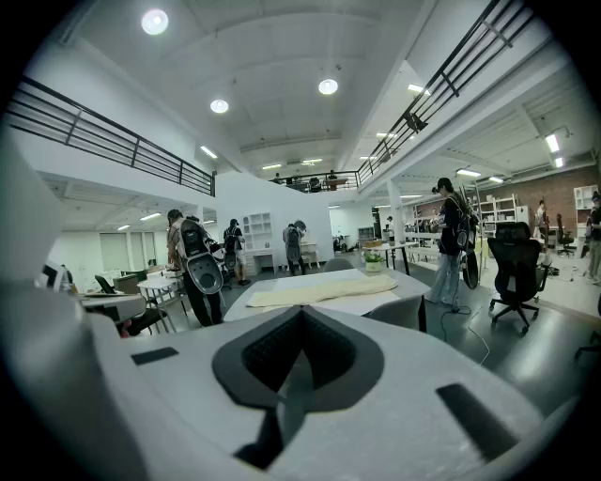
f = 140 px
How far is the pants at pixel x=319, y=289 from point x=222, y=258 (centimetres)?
about 363.0 cm

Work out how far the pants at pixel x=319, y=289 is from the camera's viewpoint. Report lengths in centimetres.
about 90.9 cm

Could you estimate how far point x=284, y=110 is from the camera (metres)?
about 4.841 m

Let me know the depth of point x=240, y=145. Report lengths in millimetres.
about 6653 mm

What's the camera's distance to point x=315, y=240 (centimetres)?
about 467.5 cm

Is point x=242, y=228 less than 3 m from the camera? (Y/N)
N

